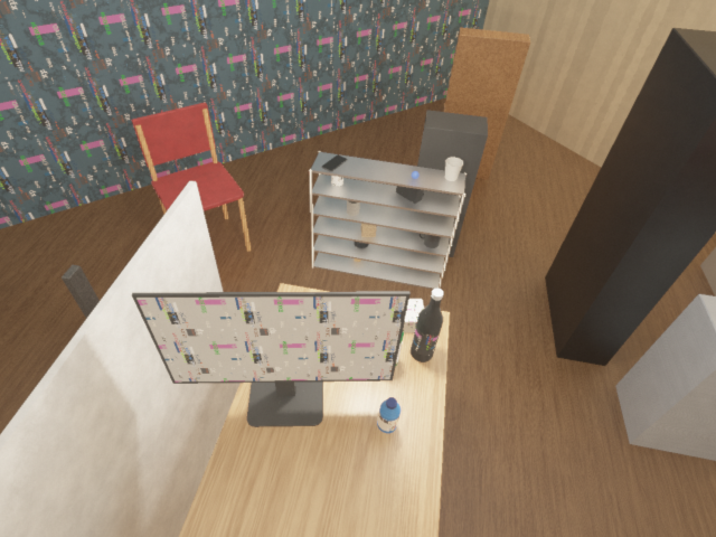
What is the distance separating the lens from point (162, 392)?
1.428 meters

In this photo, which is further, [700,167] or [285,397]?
[700,167]

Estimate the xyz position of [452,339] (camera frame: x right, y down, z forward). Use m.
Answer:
(0.529, 0.401, 2.586)

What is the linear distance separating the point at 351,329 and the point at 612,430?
1.818m

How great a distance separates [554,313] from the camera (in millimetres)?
2683

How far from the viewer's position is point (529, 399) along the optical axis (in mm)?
2352

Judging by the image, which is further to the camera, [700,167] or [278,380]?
[700,167]

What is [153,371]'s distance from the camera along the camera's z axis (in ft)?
4.428

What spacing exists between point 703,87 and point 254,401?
1.832 m

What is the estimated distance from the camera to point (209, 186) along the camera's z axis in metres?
2.703

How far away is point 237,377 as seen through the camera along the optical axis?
1249mm

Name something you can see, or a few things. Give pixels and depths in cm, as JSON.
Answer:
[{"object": "bottle", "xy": [388, 415], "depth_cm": 124.1}, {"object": "monitor", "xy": [276, 344], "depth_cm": 114.3}]

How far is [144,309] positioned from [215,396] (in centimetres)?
100.1

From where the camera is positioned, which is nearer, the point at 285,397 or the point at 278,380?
the point at 278,380

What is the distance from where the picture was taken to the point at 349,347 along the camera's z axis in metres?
1.170

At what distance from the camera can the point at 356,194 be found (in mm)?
2502

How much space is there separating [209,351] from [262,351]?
5.25 inches

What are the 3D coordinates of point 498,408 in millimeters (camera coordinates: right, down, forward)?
(700, 704, 2307)
